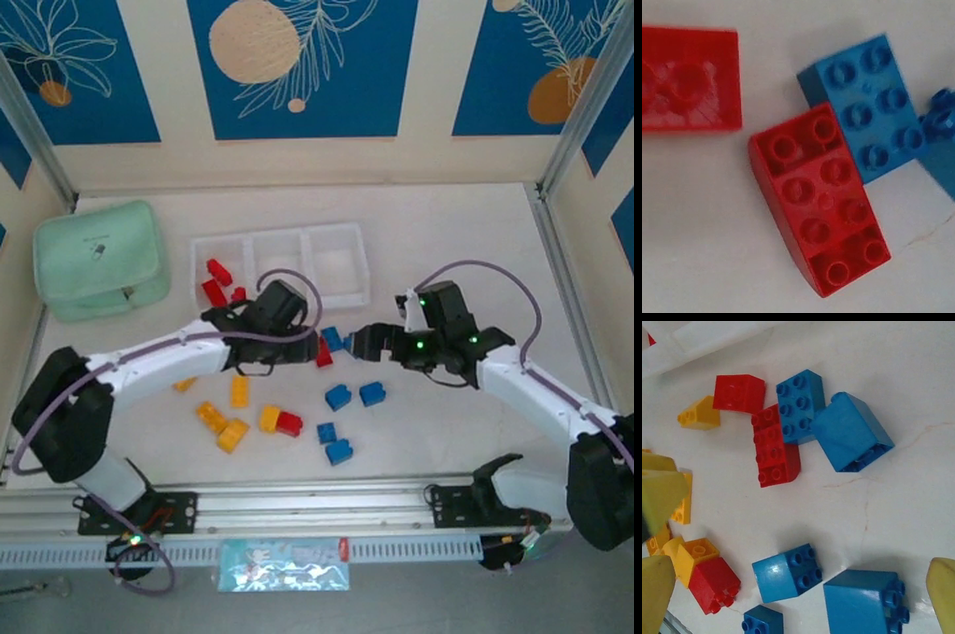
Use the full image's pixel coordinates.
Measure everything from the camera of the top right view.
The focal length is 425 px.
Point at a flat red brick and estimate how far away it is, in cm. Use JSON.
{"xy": [658, 77], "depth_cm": 12.8}
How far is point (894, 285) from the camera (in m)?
0.18
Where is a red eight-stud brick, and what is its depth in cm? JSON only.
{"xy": [818, 199], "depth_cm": 14.9}
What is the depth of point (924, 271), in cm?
18.8
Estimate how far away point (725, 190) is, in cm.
15.8
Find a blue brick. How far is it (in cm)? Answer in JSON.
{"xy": [868, 104], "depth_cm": 15.0}
